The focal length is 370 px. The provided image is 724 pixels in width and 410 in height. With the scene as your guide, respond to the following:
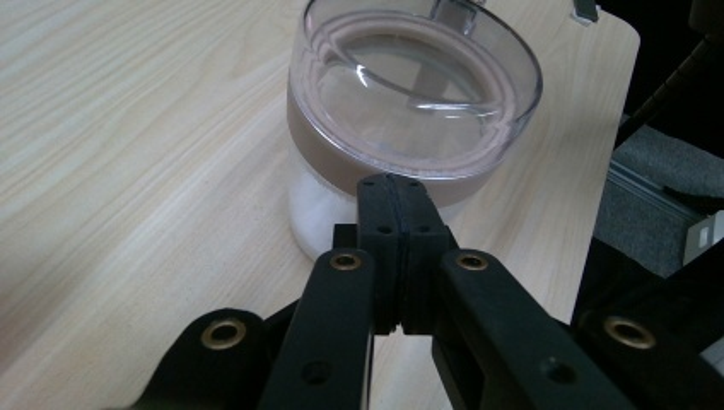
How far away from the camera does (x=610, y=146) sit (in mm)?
266

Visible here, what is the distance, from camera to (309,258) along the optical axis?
185 millimetres

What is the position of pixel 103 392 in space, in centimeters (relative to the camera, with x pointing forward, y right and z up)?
(14.4, -10.1, -7.3)

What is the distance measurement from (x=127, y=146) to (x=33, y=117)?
0.175ft

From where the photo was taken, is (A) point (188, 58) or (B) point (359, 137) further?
(A) point (188, 58)

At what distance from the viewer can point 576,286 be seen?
20.3 centimetres

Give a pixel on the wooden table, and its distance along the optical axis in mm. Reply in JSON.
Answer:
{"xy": [128, 154], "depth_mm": 198}

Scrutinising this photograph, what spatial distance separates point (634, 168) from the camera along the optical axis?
1.236 metres

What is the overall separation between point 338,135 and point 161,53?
0.186 metres

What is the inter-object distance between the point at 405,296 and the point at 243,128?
0.557ft

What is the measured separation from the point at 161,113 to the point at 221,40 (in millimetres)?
74

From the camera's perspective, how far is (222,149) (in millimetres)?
209

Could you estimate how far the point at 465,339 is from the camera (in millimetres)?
65

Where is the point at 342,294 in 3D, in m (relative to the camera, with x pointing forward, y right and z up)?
(0.066, -0.003, -0.016)

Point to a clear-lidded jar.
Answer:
(408, 110)

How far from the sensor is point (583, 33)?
1.111ft

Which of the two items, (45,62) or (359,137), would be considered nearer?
(359,137)

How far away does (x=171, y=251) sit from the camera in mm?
175

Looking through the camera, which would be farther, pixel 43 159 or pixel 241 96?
pixel 241 96
